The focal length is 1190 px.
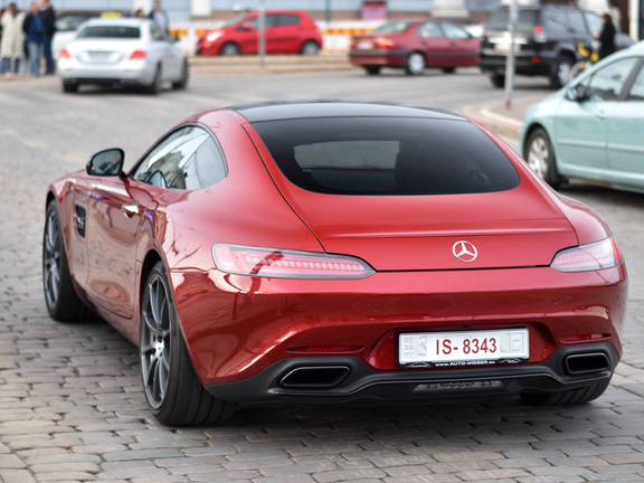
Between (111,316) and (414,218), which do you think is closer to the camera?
(414,218)

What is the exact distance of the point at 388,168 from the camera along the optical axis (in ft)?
16.8

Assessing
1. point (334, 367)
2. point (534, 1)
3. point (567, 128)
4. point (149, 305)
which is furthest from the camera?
point (534, 1)

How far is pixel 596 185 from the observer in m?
13.5

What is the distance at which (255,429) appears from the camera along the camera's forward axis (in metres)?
5.01

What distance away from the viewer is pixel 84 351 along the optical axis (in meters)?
6.37

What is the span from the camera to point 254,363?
442 centimetres

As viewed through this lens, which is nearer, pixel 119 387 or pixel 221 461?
pixel 221 461

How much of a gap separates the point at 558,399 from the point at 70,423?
214cm

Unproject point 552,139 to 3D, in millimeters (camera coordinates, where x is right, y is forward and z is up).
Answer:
(2468, 12760, 1094)

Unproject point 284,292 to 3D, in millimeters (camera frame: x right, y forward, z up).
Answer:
(-135, 4309, -183)

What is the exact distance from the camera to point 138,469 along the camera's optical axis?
4457 millimetres

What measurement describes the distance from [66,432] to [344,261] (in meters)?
1.45

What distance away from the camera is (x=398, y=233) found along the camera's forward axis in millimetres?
4452

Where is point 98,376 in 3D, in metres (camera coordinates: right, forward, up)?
(-1.09, 5.87, -0.66)

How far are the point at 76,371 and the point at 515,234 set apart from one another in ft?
8.18

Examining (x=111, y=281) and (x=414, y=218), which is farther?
(x=111, y=281)

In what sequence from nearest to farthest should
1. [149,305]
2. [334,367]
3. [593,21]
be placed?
[334,367] < [149,305] < [593,21]

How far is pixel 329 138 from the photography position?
520 cm

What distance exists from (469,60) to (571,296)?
29828 mm

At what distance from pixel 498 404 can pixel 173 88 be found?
73.5ft

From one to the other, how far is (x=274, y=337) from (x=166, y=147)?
1850 mm

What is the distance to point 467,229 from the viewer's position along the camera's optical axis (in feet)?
14.9
